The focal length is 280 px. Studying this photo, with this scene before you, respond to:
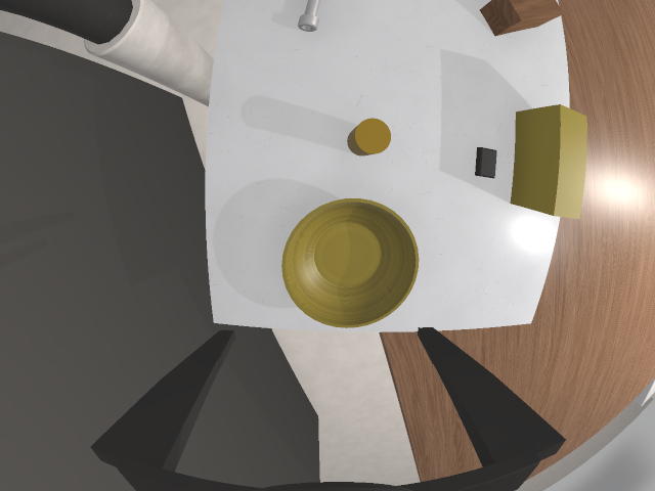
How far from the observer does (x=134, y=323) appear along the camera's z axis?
0.363m

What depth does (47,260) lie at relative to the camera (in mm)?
228

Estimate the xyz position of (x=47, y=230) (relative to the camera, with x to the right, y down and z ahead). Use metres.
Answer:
(-0.354, -0.019, 0.236)

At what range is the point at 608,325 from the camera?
34.5 centimetres

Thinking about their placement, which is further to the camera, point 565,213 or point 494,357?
point 494,357

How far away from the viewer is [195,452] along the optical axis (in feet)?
1.185

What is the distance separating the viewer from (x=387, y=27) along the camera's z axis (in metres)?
0.217

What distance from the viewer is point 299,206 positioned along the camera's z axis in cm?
26.5

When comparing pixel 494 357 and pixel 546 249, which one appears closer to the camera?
pixel 546 249

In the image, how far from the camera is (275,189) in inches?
10.21

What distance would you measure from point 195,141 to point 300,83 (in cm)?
72.8

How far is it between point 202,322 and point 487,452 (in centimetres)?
60.8

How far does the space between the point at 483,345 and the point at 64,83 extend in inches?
29.82

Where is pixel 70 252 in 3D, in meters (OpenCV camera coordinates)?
(-0.343, 0.009, 0.270)

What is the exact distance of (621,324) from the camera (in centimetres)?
35.1

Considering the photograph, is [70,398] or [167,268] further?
[167,268]

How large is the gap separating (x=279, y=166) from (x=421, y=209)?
142 millimetres
